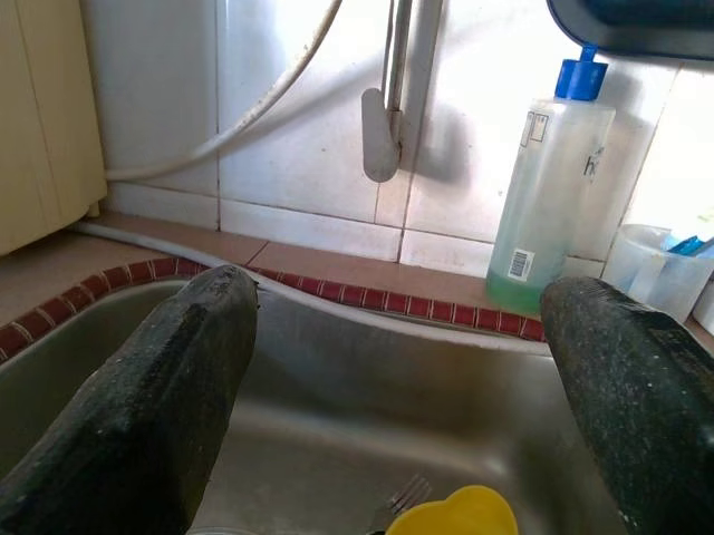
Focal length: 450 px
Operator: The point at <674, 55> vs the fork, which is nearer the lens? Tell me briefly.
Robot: The point at <674, 55>, I think.
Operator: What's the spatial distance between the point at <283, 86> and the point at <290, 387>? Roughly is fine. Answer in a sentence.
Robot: It comes to 27 centimeters.
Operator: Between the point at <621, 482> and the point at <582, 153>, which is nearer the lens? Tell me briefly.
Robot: The point at <621, 482>.
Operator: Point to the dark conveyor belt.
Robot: No dark conveyor belt in view, so I can't say.
